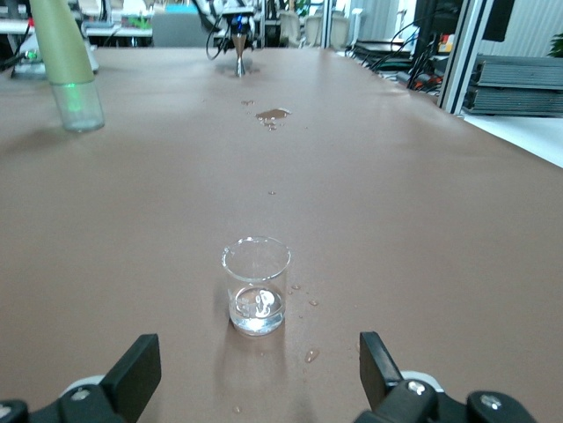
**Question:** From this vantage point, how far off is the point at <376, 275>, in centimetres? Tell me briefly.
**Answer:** 31.9 centimeters.

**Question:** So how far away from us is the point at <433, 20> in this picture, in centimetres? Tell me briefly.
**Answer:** Estimated at 120.1 centimeters.

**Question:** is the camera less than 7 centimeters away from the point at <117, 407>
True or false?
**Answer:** false

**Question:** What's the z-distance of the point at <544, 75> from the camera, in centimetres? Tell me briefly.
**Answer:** Looks like 79.0 centimeters.

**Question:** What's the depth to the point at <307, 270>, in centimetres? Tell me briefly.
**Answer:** 32.4 centimeters, roughly.

